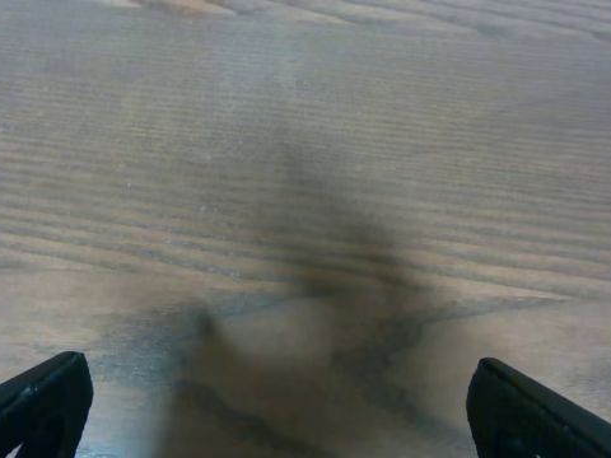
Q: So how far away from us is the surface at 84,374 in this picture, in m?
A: 0.092 m
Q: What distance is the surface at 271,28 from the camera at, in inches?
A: 10.2 in
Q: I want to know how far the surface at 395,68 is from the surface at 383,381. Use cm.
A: 18.2 cm
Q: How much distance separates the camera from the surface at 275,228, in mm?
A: 198 mm
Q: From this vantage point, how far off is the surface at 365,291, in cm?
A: 18.9 cm
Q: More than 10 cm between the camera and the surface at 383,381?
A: yes
